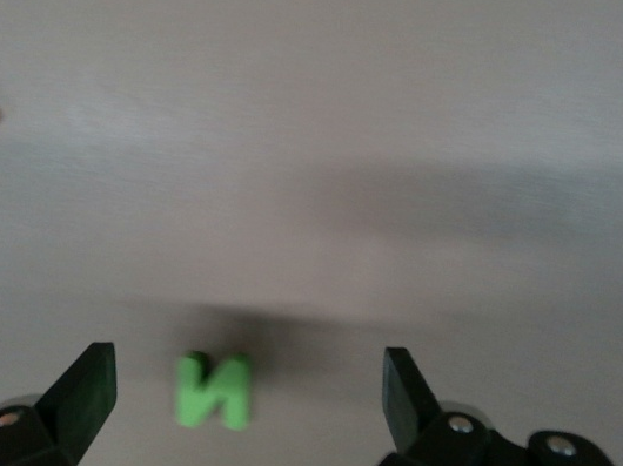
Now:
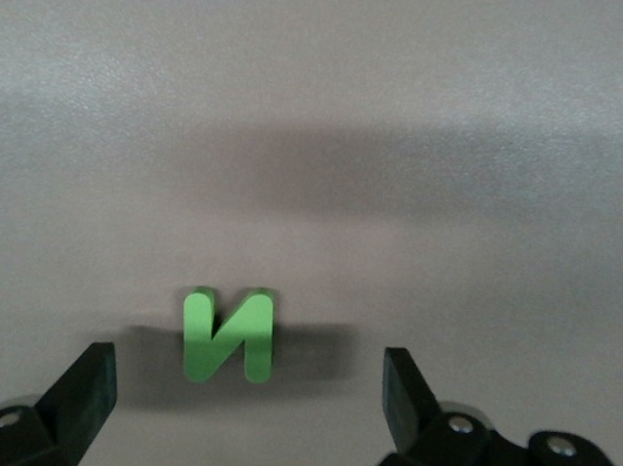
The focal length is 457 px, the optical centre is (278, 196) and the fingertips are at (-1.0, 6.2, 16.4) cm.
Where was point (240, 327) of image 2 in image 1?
[225, 386]
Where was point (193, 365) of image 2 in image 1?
[185, 414]
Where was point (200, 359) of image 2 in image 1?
[191, 410]
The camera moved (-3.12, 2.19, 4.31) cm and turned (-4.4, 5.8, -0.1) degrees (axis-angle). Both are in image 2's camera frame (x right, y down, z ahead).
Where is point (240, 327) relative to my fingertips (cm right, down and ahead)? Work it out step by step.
Same point in image 1: (225, 386)
Lens distortion: small
Without the rotation = (225, 386) rotated by (4.4, -5.8, 0.1) degrees = (179, 349)
Parallax in x = 179 - 240 = -61 px
Pixels from centre = 179 - 278 = -99 px
Depth = (focal length * move right - pixels from centre * move ahead) / parallax = (457 * (-3.12) - (-99) * 4.31) / (-61) = (-1425.84 - (-426.69)) / (-61) = -999.15 / (-61) = 16.4 cm
Right of the camera = (x - centre x) * depth / focal length = (240 - 278) * 16.4 / 457 = -1.4 cm
Down from the camera = (y - centre y) * depth / focal length = (327 - 196) * 16.4 / 457 = 4.7 cm
Offset = (right, down, depth) - fingertips = (-1.4, 4.7, 16.4) - (-1.0, 6.2, 16.4) = (-0.4, -1.5, 0.0) cm
Between the fingers? maybe
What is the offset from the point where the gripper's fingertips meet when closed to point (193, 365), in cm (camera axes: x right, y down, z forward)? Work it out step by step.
Same point in image 1: (185, 414)
Lens distortion: small
Without the rotation = (185, 414) rotated by (4.4, -5.8, 0.1) degrees = (139, 377)
Parallax in x = 139 - 193 = -54 px
Pixels from centre = 139 - 278 = -139 px
Depth = (focal length * move right - pixels from centre * move ahead) / parallax = (457 * (-3.12) - (-139) * 4.31) / (-54) = (-1425.84 - (-599.09)) / (-54) = -826.75 / (-54) = 15.3 cm
Right of the camera = (x - centre x) * depth / focal length = (193 - 278) * 15.3 / 457 = -2.8 cm
Down from the camera = (y - centre y) * depth / focal length = (365 - 196) * 15.3 / 457 = 5.7 cm
Offset = (right, down, depth) - fingertips = (-2.8, 5.7, 15.3) - (-1.0, 6.2, 16.4) = (-1.8, -0.5, -1.1) cm
Between the fingers? yes
